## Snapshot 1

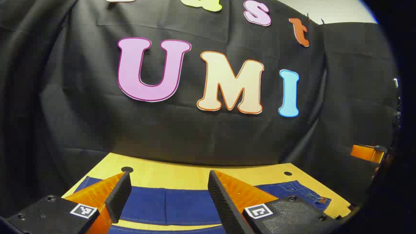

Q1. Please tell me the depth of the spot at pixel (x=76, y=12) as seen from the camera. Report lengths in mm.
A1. About 441 mm.

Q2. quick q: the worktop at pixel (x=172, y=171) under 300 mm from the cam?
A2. No

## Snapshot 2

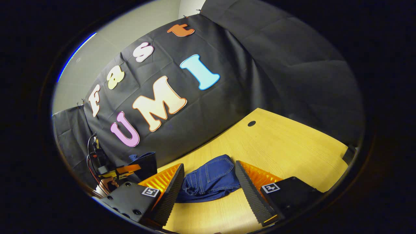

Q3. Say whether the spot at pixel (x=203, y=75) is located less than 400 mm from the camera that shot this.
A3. No

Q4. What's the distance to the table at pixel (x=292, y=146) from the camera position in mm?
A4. The camera is 285 mm from the table at pixel (x=292, y=146).

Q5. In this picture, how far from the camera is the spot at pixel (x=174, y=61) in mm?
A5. I'd estimate 660 mm.

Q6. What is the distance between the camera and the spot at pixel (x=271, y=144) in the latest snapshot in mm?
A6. 380 mm.

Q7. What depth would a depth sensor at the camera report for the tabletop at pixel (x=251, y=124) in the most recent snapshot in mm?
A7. Roughly 625 mm from the viewpoint.

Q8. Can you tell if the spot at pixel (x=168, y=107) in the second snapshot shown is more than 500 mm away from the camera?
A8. Yes

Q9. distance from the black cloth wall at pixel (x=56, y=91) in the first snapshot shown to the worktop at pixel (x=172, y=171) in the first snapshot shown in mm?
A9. About 824 mm, straight-line.

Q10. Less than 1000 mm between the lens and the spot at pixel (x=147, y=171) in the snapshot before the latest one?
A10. Yes

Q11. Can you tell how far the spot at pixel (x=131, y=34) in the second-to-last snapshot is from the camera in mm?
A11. Estimated at 599 mm.

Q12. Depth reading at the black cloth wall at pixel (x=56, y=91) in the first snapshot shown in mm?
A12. I'd say 541 mm.

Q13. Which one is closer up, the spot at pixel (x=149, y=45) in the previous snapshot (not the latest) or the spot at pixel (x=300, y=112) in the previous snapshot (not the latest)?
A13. It's the spot at pixel (x=149, y=45) in the previous snapshot (not the latest).

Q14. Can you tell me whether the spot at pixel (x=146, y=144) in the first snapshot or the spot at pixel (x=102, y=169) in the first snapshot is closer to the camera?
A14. It's the spot at pixel (x=102, y=169) in the first snapshot.

